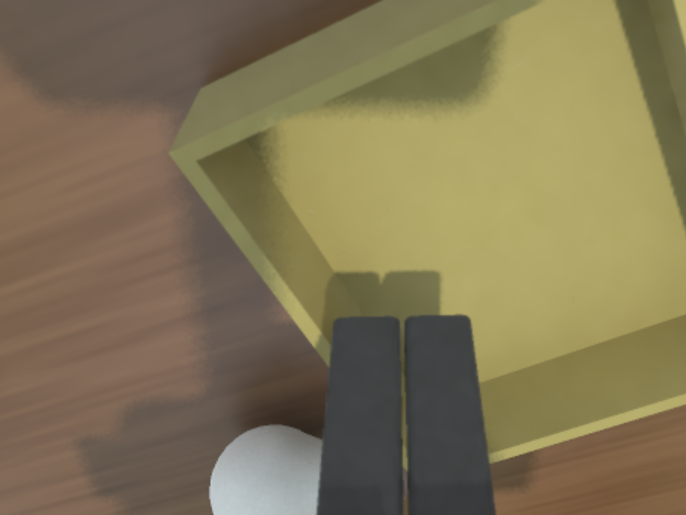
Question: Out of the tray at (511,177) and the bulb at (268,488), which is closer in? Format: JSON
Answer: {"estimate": "tray"}

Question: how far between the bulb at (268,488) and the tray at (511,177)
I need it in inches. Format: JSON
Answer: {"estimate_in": 3.3}

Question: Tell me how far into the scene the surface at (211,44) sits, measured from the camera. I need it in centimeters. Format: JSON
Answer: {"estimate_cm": 13.2}

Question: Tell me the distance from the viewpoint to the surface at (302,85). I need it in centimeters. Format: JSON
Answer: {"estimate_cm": 11.3}

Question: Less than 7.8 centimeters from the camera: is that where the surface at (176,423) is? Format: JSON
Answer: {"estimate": false}

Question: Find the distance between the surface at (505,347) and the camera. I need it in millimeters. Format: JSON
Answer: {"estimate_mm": 166}

